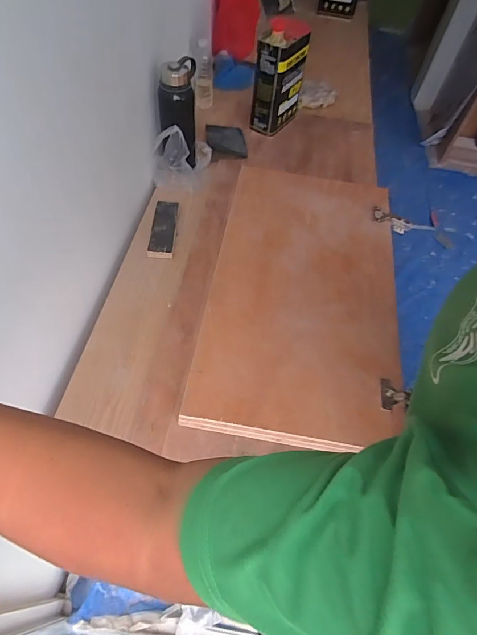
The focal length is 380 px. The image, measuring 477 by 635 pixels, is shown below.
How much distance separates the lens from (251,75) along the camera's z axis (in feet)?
4.418

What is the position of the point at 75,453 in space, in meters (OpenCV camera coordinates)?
(-0.110, 0.092, 0.256)

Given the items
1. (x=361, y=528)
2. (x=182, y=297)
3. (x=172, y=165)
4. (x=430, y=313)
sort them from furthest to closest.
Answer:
(x=430, y=313) → (x=172, y=165) → (x=182, y=297) → (x=361, y=528)

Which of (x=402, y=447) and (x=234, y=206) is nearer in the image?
(x=402, y=447)

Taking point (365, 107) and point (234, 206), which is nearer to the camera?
point (234, 206)

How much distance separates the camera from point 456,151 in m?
2.163

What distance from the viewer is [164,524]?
0.240 meters

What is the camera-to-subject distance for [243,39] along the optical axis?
136.6cm

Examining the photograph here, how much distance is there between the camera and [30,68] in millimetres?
1035

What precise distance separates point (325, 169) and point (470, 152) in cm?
161.4

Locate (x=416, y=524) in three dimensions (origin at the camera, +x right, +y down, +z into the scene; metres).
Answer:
(0.075, 0.087, 0.158)

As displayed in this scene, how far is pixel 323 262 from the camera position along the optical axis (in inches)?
34.55

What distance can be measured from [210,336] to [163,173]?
529 millimetres

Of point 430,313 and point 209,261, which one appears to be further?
point 430,313

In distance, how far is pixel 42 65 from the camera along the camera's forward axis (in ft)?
3.462

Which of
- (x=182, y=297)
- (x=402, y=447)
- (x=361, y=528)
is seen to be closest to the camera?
(x=361, y=528)

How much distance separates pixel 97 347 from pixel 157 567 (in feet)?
1.833

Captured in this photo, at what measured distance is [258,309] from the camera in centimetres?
79.9

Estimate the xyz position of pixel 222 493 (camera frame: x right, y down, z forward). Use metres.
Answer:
(-0.010, 0.107, 0.229)

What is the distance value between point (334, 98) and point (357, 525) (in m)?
1.419

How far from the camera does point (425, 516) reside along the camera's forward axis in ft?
0.521

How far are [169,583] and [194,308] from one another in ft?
2.018

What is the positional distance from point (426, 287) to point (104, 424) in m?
1.550
